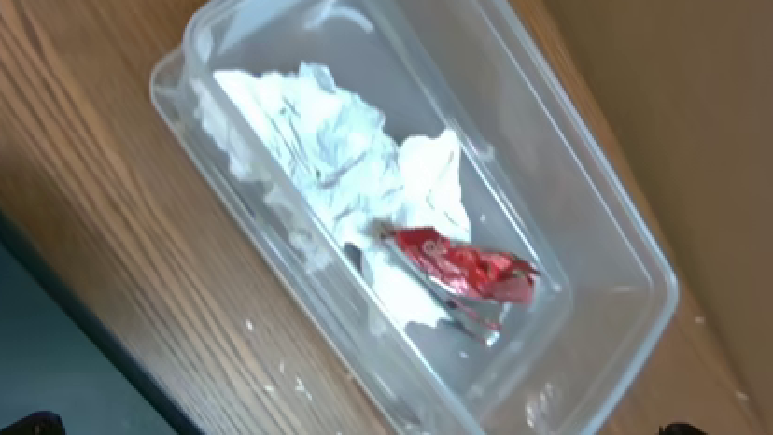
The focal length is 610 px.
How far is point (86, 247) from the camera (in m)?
0.342
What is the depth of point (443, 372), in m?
0.428
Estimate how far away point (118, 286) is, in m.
0.347
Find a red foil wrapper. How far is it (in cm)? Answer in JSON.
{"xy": [475, 273], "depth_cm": 41.2}
